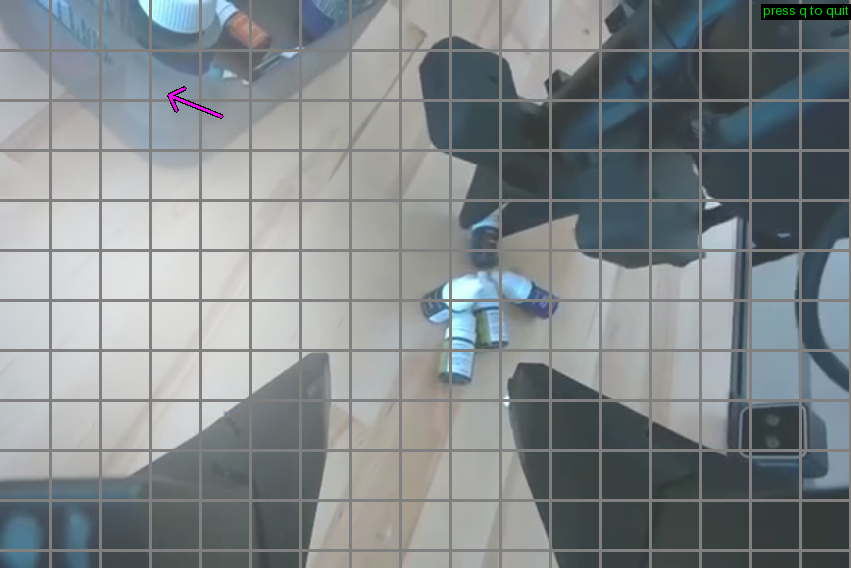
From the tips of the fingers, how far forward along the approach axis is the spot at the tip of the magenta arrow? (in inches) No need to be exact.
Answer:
5
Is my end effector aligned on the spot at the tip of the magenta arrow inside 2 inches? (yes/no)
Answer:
no
